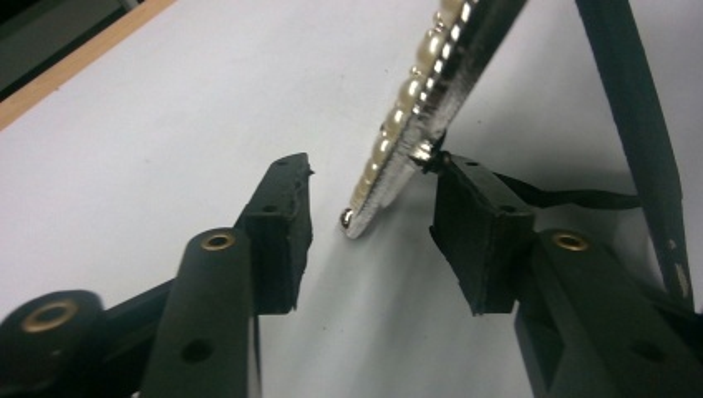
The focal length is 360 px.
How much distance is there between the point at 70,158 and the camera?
0.242 meters

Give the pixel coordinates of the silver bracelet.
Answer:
(415, 116)

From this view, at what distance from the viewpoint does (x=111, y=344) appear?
0.212ft

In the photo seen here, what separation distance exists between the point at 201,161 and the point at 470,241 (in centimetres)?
17.8

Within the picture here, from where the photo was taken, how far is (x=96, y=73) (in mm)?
312

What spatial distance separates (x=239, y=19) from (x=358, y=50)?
0.138m

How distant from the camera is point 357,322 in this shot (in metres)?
0.141

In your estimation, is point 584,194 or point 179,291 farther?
point 584,194

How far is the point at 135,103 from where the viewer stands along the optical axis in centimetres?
26.9

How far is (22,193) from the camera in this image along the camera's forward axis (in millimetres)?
229

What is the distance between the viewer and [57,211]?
8.36 inches

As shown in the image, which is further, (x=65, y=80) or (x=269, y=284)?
(x=65, y=80)

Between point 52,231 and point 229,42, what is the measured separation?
19.2 cm

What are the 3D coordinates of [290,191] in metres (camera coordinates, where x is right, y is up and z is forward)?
(-0.016, 0.002, 0.094)

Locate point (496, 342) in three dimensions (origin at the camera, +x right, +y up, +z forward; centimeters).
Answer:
(5.2, -5.1, 12.8)

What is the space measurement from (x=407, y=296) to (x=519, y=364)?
4.5cm

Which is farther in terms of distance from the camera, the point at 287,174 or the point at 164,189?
the point at 164,189

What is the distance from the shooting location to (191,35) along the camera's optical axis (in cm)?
32.2
